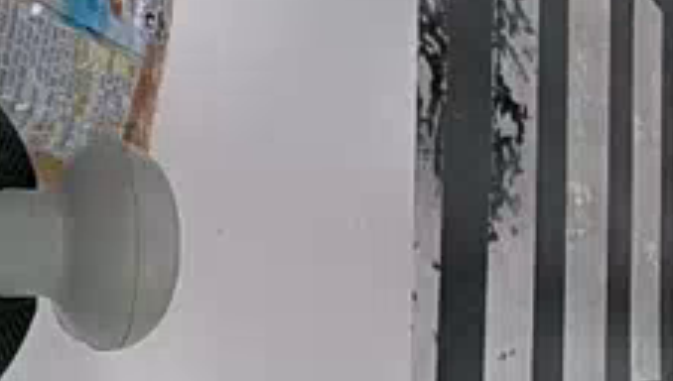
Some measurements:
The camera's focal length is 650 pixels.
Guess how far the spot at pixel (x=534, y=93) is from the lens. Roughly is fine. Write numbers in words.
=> nine feet
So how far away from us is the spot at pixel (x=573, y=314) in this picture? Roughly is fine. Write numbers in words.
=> ten feet
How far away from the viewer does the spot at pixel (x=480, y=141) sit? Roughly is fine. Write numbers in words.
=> eight feet
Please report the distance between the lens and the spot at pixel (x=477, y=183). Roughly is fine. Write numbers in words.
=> eight feet
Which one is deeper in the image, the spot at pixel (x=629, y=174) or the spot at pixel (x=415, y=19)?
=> the spot at pixel (x=629, y=174)
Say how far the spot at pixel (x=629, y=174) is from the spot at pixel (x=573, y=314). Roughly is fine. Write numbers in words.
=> four feet
